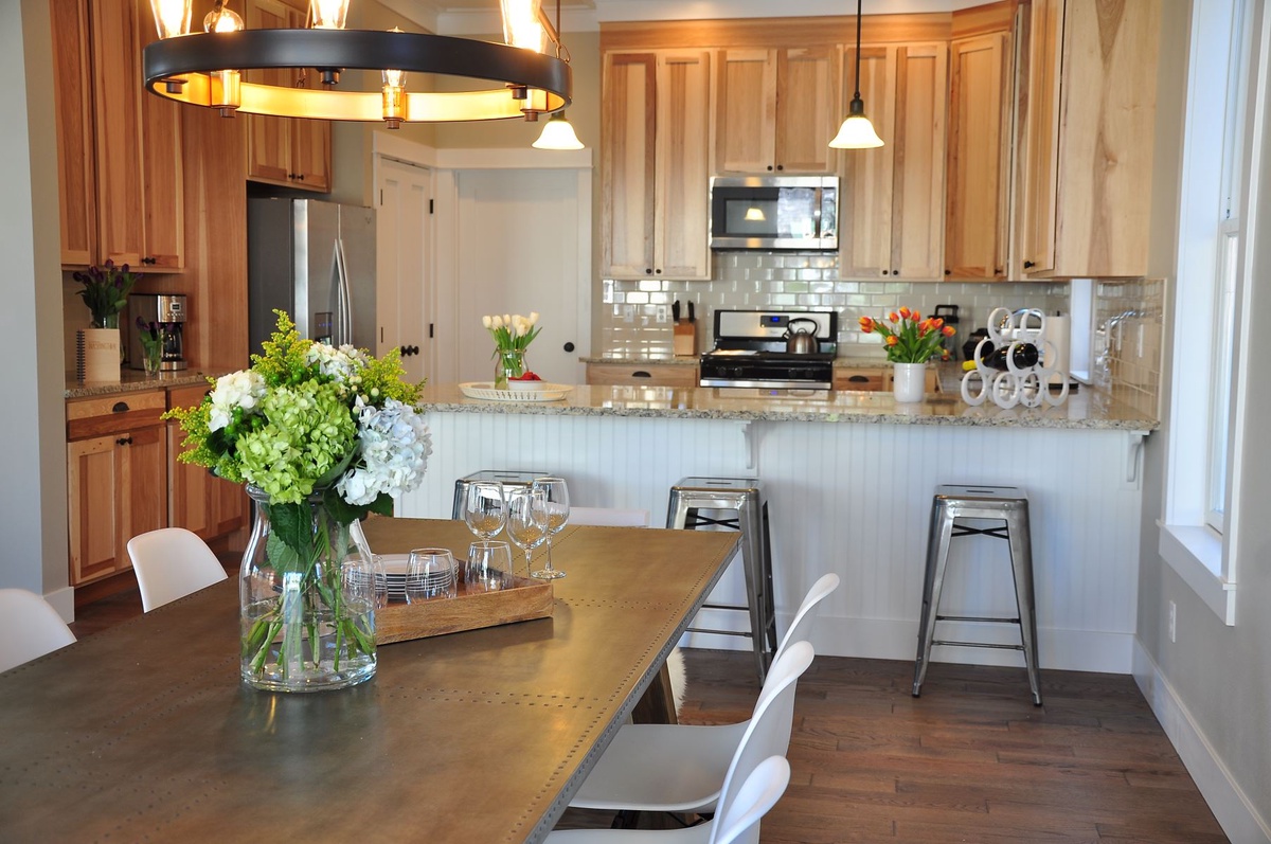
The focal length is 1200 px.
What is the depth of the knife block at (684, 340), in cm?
722.7
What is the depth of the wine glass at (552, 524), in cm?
240.8
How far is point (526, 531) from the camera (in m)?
2.297
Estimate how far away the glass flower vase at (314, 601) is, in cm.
177.1
